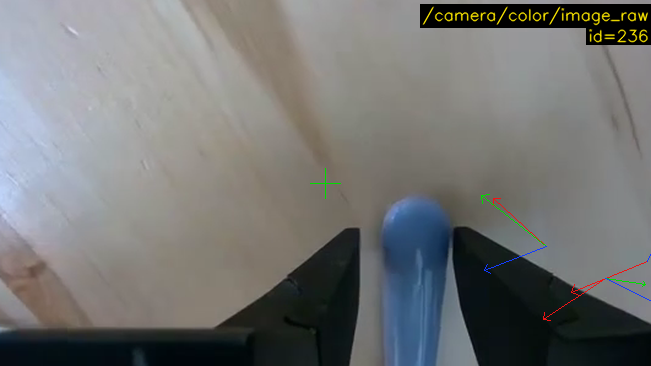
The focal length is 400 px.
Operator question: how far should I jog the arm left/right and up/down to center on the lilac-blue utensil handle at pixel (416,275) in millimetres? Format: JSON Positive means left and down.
{"left_mm": -2, "down_mm": 9}
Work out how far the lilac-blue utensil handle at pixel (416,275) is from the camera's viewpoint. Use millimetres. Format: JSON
{"estimate_mm": 113}
